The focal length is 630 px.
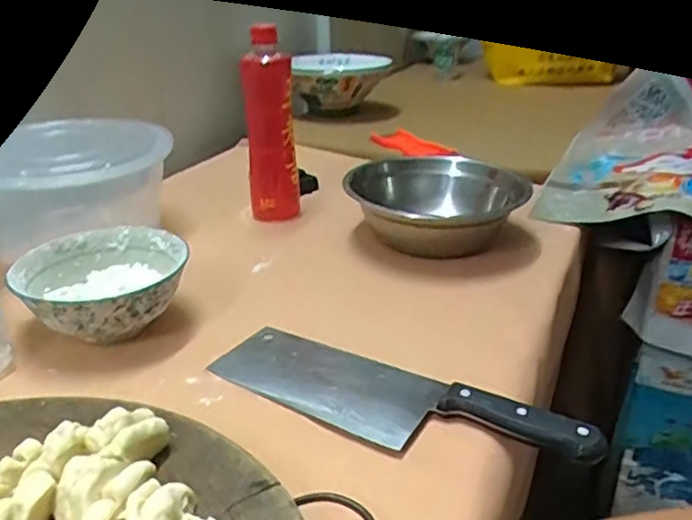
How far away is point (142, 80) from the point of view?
1.02 metres

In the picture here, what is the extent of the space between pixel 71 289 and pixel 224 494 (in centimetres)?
32.2

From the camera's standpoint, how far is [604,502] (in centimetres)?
92.9

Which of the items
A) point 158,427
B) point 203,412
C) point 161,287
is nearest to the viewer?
point 158,427

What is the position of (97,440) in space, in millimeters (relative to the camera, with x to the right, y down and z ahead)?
(-135, 98, 342)

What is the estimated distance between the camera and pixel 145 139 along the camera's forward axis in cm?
73.4

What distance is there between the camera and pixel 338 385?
48.0 centimetres

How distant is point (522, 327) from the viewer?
554mm

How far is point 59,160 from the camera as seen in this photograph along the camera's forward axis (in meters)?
0.69

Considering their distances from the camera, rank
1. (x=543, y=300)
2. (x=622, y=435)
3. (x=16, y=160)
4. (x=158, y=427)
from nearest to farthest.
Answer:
(x=158, y=427), (x=543, y=300), (x=16, y=160), (x=622, y=435)

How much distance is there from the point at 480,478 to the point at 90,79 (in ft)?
2.94

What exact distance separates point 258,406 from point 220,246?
24.9 cm

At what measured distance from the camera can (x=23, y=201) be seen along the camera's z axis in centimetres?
66.8

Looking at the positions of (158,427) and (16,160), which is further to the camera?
(16,160)

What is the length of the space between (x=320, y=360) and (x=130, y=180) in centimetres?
34.6

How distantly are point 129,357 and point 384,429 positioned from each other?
22.8cm

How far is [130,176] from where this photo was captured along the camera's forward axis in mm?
710

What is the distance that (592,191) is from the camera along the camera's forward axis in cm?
84.8

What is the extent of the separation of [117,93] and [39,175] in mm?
395

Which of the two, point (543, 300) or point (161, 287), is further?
point (543, 300)

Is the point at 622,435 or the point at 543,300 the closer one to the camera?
the point at 543,300

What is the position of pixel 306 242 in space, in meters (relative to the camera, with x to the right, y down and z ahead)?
(-0.047, -0.021, 0.739)

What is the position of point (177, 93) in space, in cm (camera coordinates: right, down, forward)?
(-27.3, -27.0, 102.3)
